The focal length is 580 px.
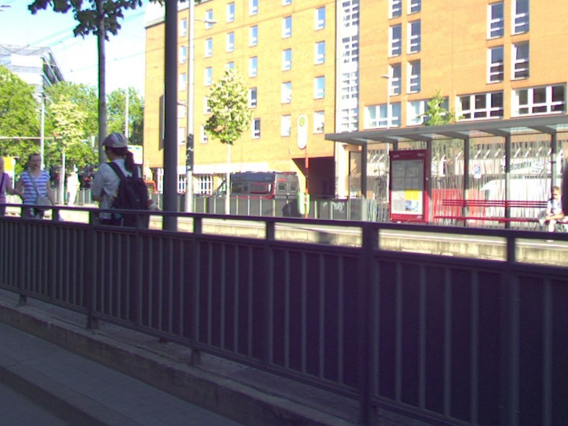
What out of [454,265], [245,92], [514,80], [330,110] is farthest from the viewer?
[330,110]

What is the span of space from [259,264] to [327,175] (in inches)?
1599

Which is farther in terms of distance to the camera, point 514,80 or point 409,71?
point 409,71

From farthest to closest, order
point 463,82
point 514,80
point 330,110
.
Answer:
1. point 330,110
2. point 463,82
3. point 514,80

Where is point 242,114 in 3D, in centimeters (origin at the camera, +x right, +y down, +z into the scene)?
(-144, -348, 2102)

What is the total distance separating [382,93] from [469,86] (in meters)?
6.98

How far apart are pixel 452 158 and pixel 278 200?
7349 mm

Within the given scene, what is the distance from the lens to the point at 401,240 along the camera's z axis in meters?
13.2

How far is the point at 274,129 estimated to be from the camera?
1967 inches

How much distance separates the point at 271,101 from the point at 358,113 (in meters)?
10.0

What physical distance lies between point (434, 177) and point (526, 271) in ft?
20.3

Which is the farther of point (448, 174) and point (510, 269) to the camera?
point (448, 174)

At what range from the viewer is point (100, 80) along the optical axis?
603 centimetres

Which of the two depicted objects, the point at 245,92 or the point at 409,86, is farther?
the point at 409,86

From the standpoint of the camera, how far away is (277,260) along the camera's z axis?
40.3ft

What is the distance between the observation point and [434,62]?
3822 cm

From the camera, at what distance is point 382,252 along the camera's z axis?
13358 mm

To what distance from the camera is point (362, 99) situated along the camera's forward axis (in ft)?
141

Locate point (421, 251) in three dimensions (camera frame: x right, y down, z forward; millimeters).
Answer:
(3112, 843, 12846)

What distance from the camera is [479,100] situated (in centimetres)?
3937

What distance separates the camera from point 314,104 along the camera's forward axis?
46.4m

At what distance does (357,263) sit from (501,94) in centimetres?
2983

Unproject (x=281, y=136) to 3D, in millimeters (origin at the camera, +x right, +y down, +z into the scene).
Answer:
(-142, -6376, 49412)
